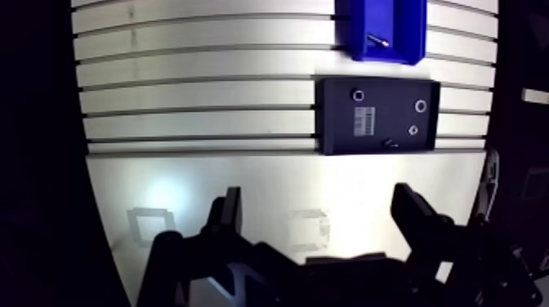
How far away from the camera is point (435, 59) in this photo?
0.475 m

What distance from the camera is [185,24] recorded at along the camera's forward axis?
1.510 ft

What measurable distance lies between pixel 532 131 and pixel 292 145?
1.960 m

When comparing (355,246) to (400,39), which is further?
(355,246)

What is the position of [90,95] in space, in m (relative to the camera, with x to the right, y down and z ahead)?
(-0.312, -0.110, 0.499)

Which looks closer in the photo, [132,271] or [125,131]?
[125,131]

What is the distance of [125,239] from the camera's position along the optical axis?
59.7cm

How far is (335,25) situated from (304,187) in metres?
0.283

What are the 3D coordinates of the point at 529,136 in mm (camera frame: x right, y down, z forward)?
(1748, -131, 1495)

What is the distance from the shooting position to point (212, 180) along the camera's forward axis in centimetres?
54.5

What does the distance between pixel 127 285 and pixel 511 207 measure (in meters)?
2.315

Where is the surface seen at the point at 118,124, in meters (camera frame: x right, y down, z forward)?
(-0.257, -0.058, 0.518)

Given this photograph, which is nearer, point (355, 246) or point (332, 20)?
point (332, 20)

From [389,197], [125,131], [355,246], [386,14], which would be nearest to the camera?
[386,14]

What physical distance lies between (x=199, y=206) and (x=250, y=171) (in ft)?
0.388

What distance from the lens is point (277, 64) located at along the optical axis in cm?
48.6

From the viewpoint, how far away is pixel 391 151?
1.693 feet

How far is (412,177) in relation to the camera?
0.548 meters

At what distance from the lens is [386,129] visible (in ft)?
1.695

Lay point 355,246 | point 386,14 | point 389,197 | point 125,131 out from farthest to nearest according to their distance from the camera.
point 355,246, point 389,197, point 125,131, point 386,14

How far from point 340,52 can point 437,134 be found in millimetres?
247

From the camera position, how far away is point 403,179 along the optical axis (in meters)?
0.548

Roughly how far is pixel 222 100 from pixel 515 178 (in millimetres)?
2095
